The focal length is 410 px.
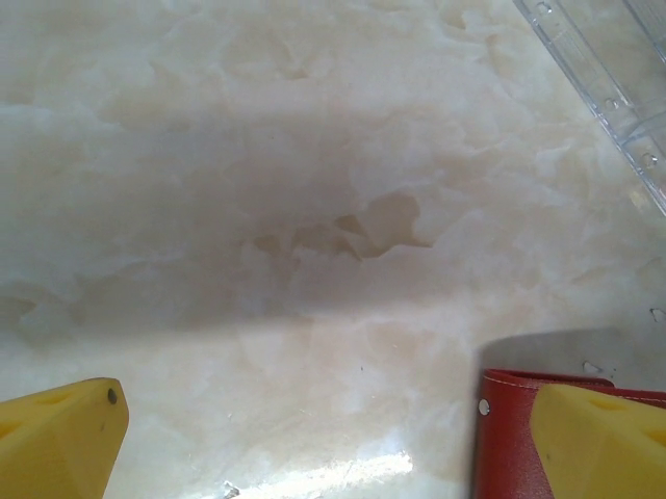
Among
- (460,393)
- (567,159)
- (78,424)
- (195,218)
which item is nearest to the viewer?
(78,424)

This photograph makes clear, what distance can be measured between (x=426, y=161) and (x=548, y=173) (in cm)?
6.8

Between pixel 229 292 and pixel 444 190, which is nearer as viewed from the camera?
pixel 229 292

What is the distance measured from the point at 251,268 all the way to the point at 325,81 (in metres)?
0.090

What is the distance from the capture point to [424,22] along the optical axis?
196 millimetres

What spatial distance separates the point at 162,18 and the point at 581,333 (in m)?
0.243

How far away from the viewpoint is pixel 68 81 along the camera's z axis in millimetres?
160

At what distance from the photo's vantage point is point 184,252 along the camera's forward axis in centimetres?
16.6

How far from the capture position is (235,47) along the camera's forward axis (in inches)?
6.92

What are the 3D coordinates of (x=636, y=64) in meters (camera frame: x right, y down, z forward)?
(0.171, -0.104, 0.223)

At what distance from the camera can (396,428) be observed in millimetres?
180

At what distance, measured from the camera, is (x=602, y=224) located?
0.211m

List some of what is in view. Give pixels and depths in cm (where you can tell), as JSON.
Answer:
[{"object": "clear plastic rack", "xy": [615, 95]}, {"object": "card holder", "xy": [506, 437], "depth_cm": 17.2}]

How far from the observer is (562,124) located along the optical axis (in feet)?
0.689

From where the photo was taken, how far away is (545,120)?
0.208 m

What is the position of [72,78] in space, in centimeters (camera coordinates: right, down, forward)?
(-10.1, -6.9, 16.1)

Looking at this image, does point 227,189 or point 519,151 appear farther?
point 519,151

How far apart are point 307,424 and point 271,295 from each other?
0.056 meters
